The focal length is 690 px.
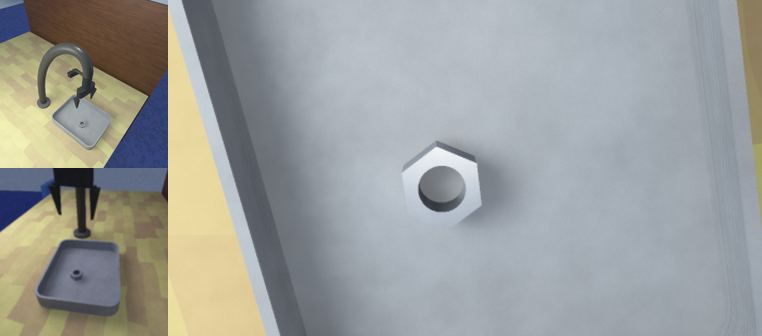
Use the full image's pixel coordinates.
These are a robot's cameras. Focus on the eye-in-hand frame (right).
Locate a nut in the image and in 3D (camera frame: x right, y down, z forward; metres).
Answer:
[436, 208], at (-0.015, 0.022, 0.364)

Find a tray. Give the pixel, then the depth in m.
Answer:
(558, 141), 0.374 m

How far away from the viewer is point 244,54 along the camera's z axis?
0.358 meters

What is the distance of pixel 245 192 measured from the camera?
33.9 cm

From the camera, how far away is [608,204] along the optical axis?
15.05 inches

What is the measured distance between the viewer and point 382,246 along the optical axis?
1.253ft

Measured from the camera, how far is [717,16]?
32.5 cm
